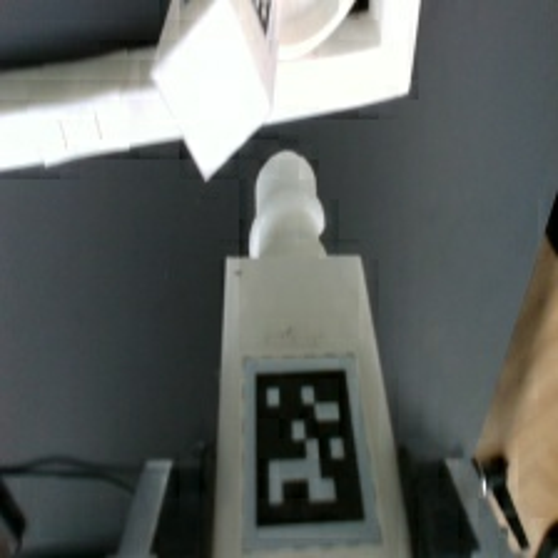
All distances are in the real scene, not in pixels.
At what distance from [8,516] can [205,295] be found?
0.842 ft

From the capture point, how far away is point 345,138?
285 mm

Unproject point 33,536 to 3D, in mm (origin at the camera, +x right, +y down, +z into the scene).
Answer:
(-268, 159, 423)

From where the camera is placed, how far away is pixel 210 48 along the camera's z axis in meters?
0.156

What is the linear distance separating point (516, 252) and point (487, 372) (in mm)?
92

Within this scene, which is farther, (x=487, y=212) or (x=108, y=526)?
(x=108, y=526)

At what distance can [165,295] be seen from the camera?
0.319 m

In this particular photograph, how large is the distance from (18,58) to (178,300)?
14.1 cm

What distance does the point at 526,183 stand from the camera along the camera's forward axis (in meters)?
0.321

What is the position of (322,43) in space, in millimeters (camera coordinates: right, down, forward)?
(23, -77, 232)

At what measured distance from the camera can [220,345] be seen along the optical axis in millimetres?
347

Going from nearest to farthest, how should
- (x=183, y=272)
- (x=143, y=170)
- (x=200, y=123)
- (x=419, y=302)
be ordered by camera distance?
(x=200, y=123)
(x=143, y=170)
(x=183, y=272)
(x=419, y=302)

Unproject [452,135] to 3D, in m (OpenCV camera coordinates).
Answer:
(0.126, -0.058, 0.295)

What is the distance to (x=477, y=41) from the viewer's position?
0.882 ft

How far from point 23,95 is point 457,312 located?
35.2 centimetres

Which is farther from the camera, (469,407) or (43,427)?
(469,407)

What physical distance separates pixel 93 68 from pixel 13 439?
23.8 centimetres

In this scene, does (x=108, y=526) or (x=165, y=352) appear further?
(x=108, y=526)

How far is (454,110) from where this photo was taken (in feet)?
0.942

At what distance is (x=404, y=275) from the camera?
0.343 m

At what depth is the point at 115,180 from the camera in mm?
275

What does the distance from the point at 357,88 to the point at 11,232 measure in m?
0.246

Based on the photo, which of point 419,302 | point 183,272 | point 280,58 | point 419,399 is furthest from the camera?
point 419,399
